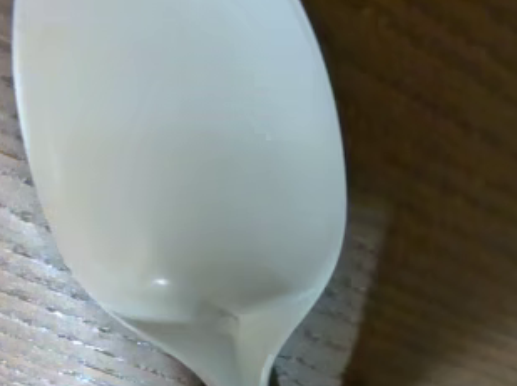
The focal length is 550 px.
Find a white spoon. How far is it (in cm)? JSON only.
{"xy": [179, 121], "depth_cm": 6.4}
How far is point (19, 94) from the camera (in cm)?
6.3
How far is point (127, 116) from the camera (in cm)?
6.4
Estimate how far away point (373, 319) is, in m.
0.085
